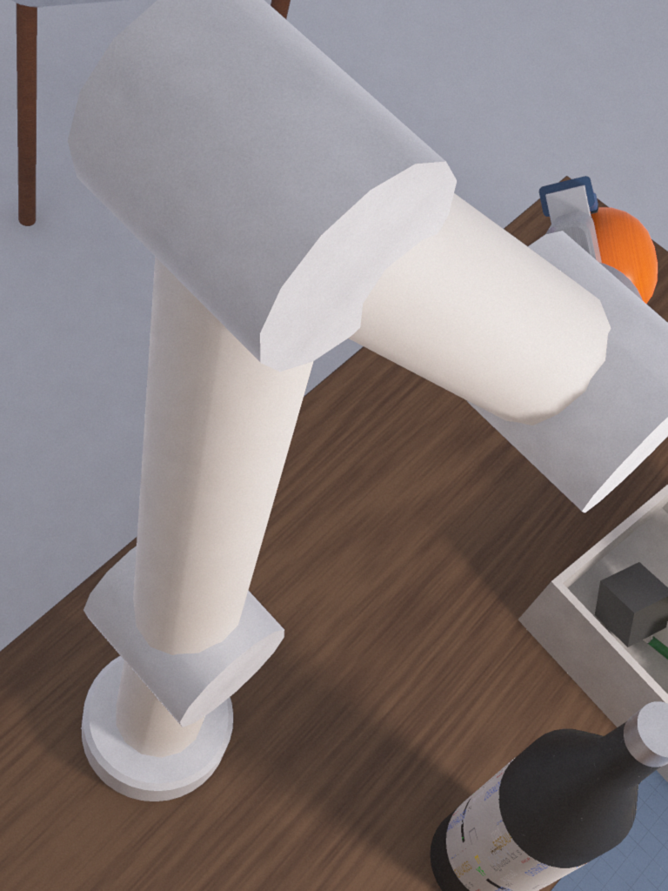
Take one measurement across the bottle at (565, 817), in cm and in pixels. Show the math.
True size ≈ 7.3 cm
Endpoints: (526, 747), (590, 860)
Size in the image = √((590 - 526)² + (860 - 747)²) = 130 px
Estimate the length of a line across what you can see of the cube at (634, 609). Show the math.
True size ≈ 5.9 cm
Endpoints: (616, 572), (648, 636)
Size in the image = √((648 - 616)² + (636 - 572)²) = 72 px
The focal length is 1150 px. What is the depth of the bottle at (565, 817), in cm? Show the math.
Distance from the camera = focal length · true size / size in the image = 1150 · 7.3 / 130 = 64.6 cm
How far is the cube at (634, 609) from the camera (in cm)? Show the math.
Distance from the camera = focal length · true size / size in the image = 1150 · 5.9 / 72 = 94.2 cm
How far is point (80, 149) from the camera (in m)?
0.347
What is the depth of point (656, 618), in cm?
95.0
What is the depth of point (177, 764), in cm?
80.6
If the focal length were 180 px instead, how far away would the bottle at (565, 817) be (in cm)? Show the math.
Distance from the camera = focal length · true size / size in the image = 180 · 7.3 / 130 = 10.1 cm
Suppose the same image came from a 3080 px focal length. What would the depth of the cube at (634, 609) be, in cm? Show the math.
Distance from the camera = focal length · true size / size in the image = 3080 · 5.9 / 72 = 252.4 cm
